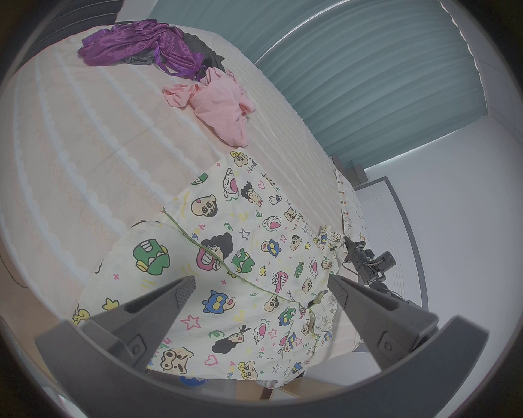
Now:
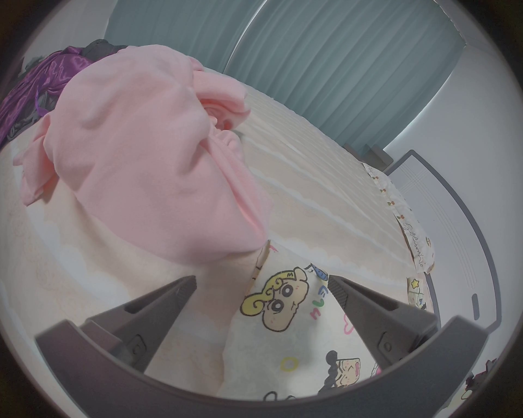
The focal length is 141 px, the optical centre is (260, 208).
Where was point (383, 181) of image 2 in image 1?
[345, 186]
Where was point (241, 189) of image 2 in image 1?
[242, 130]
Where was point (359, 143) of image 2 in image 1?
[346, 157]
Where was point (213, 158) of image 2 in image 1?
[239, 122]
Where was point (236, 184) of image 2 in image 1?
[241, 129]
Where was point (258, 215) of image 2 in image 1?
[243, 137]
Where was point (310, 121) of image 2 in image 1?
[311, 124]
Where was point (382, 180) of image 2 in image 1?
[344, 186]
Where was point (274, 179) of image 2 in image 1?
[254, 138]
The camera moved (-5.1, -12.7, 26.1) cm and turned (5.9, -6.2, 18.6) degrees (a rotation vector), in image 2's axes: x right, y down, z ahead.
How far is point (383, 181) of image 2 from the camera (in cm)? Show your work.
In image 1: (345, 186)
Lens distortion: too large to triangulate
Estimated depth ~ 68.1 cm
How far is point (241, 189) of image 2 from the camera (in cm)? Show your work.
In image 1: (242, 130)
Lens distortion: too large to triangulate
Estimated depth ~ 7.2 cm
